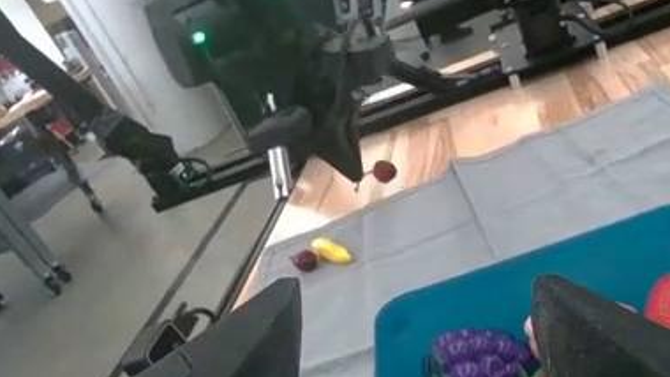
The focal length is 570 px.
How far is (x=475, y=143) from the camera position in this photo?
24.87 inches

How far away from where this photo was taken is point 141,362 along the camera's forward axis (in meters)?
0.443

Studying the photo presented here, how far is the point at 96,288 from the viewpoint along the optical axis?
122.80 inches

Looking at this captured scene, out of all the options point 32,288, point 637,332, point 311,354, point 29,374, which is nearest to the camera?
point 637,332

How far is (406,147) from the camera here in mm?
714

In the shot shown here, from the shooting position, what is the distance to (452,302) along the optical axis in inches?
12.92

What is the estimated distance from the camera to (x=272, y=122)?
0.487 metres

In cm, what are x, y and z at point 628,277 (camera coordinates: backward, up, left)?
(-30.3, -4.9, -16.1)

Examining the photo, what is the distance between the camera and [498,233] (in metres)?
0.461

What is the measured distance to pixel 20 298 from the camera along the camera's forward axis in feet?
11.649

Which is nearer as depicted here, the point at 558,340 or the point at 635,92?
the point at 558,340

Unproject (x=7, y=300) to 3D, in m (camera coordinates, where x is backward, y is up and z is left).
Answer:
(-3.621, -0.696, 2.025)

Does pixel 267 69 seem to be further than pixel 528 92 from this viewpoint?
No

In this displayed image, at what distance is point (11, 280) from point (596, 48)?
4174mm

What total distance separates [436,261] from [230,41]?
249 mm

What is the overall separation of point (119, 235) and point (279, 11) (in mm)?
3543

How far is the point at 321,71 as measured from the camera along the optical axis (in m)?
0.509

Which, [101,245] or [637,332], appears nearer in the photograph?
[637,332]

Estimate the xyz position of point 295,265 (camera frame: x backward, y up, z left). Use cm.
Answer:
(-55.9, -7.5, 3.8)

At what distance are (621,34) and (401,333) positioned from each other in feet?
1.802

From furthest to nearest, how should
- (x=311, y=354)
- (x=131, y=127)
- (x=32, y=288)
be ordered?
(x=32, y=288) → (x=131, y=127) → (x=311, y=354)

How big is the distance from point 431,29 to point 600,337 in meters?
1.096

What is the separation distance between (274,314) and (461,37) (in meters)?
1.082
